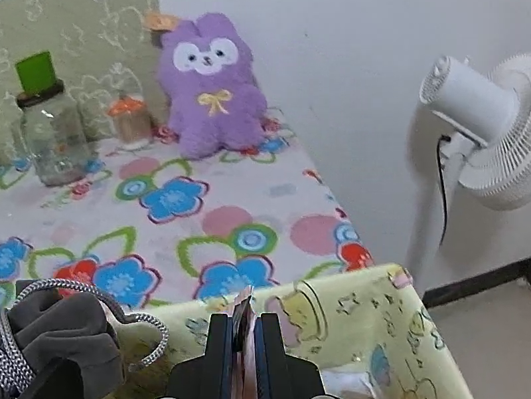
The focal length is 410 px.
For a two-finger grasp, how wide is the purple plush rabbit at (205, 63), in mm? 123 mm
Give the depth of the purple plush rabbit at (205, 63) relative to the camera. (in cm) 53.1 cm
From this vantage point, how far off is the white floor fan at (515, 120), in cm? 53.6 cm
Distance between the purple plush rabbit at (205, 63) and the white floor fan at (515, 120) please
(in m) 0.492 m
